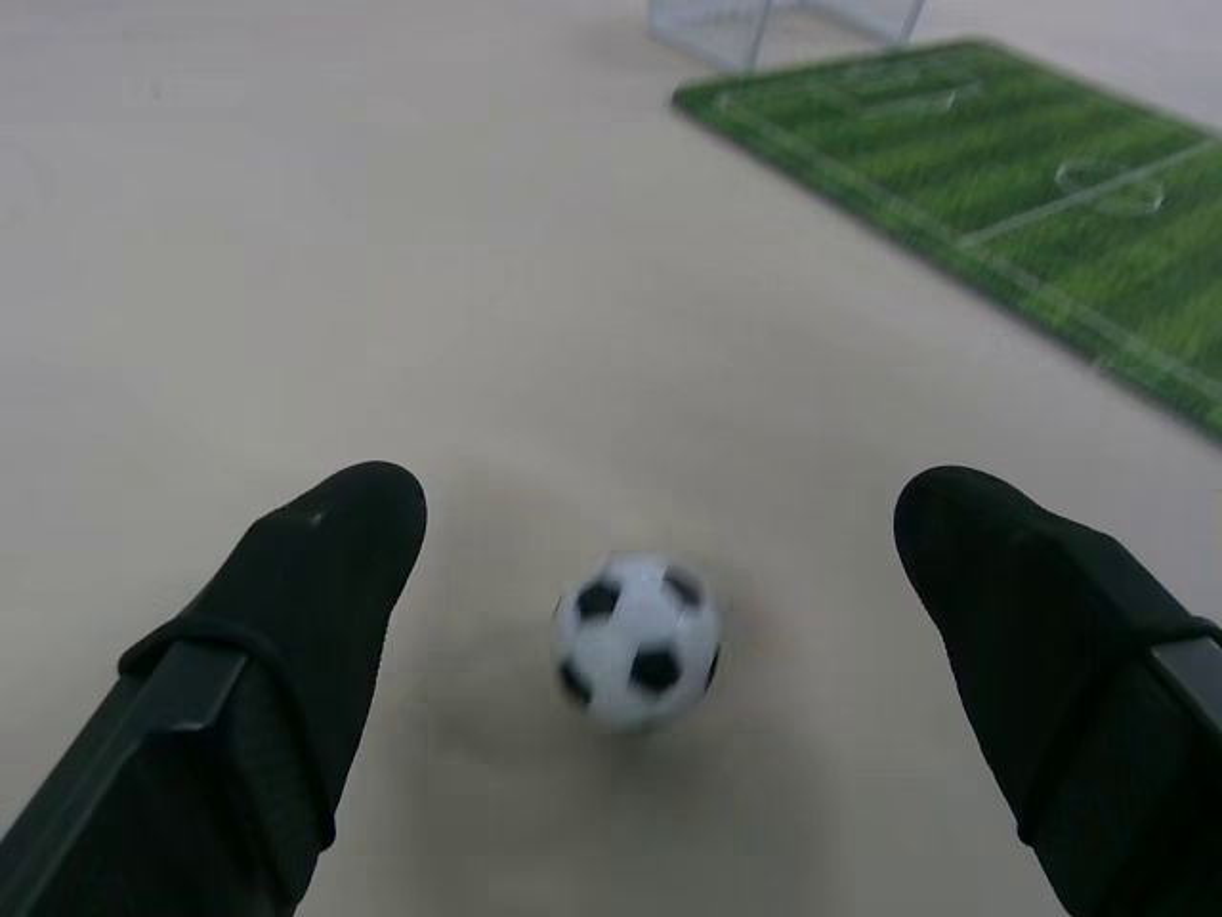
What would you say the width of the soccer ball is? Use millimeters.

roughly 21 millimeters

